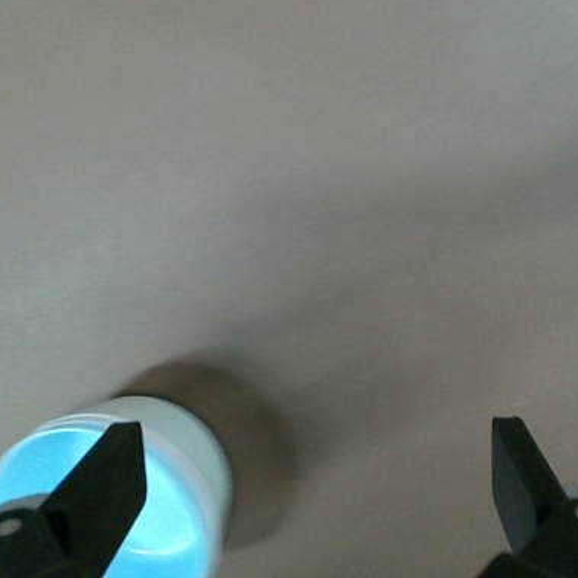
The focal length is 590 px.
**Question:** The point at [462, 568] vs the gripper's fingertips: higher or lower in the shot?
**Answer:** Lower.

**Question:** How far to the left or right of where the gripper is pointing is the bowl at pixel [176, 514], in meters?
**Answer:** Left 0.075 m.

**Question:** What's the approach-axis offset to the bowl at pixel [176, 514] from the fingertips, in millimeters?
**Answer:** ~105 mm.

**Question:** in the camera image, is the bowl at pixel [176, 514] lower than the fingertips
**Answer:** Yes.

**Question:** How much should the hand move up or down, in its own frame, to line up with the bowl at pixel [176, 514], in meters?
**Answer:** Down 0.096 m.

